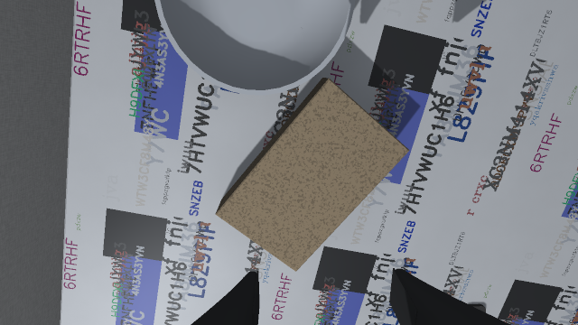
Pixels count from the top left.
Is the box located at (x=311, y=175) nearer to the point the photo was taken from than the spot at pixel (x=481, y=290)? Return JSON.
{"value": true}
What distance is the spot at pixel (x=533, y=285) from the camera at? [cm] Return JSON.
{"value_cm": 27.8}
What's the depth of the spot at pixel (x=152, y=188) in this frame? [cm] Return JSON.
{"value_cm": 24.0}
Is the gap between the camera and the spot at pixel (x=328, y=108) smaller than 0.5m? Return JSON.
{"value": true}
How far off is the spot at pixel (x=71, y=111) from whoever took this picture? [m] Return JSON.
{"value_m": 0.223}
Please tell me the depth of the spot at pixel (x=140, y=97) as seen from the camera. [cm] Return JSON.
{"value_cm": 22.2}
